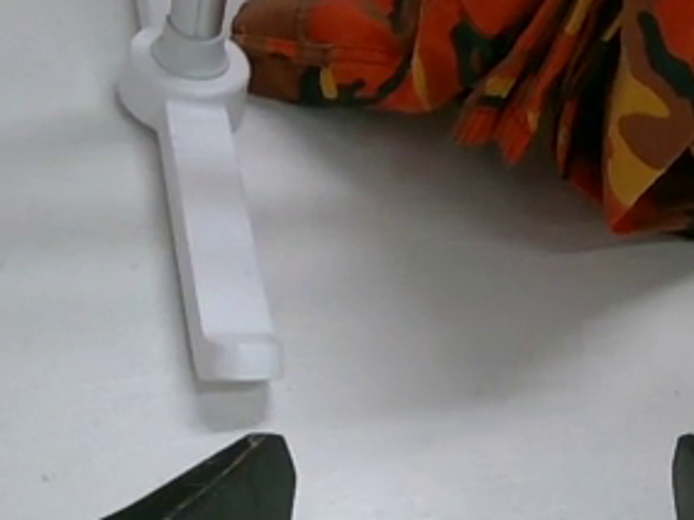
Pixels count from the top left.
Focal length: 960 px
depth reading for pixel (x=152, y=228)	44cm
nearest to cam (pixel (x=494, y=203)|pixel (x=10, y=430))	pixel (x=10, y=430)
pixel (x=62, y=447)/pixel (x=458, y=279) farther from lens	pixel (x=458, y=279)
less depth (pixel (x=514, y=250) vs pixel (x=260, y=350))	pixel (x=260, y=350)
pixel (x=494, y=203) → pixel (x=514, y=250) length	3cm
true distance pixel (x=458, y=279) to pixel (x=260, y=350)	12cm
